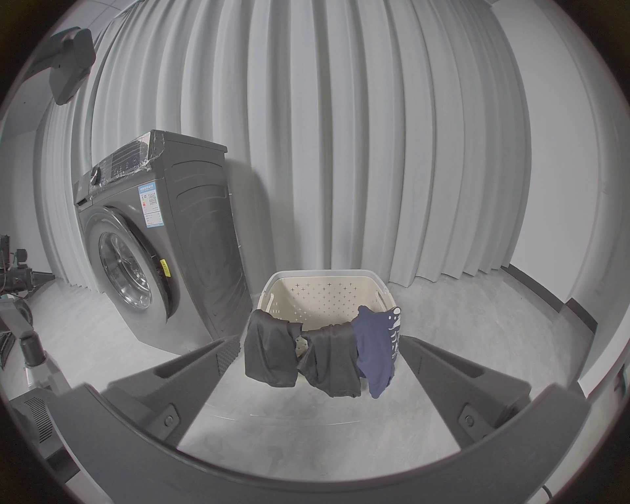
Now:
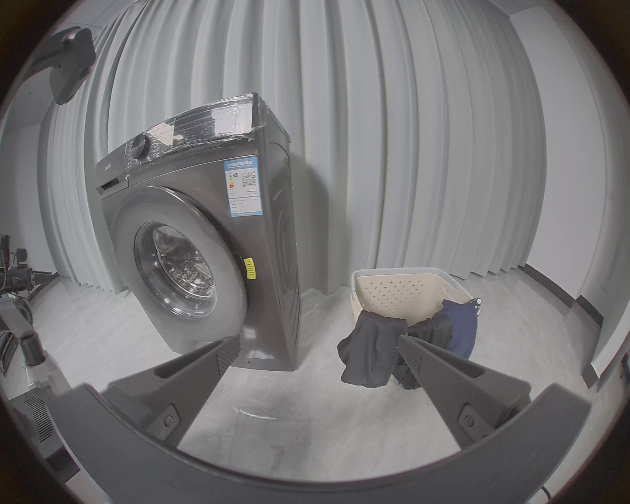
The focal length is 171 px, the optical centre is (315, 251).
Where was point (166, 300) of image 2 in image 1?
[123, 291]
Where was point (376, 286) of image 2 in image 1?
[303, 287]
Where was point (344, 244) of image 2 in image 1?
[294, 245]
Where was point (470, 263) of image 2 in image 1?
[439, 265]
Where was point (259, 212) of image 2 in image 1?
[161, 223]
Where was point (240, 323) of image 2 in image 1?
[166, 314]
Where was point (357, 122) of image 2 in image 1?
[299, 124]
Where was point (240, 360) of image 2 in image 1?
[184, 350]
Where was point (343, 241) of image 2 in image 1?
[292, 242]
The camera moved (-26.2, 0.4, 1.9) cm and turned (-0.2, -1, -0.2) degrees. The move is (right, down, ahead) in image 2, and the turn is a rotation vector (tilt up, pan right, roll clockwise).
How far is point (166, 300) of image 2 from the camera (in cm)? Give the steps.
Match in image 1: (123, 291)
Lens distortion: too large to triangulate
Depth ≈ 42.7 cm
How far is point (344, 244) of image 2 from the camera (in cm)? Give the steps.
Match in image 1: (294, 245)
Lens distortion: small
Corrected for the turn = (294, 245) rotated by (0.2, 1, 0.2) degrees = (297, 244)
Disparity in x = 297 - 344 = -47 px
Pixels from centre = 297 - 315 = -18 px
Depth = (focal length * move right - pixels from centre * move ahead) / disparity = (171 * (-26.2) - (-18) * 1.9) / (-47) = (-4480.2 - (-34.2)) / (-47) = -4446 / (-47) = 94.6 cm
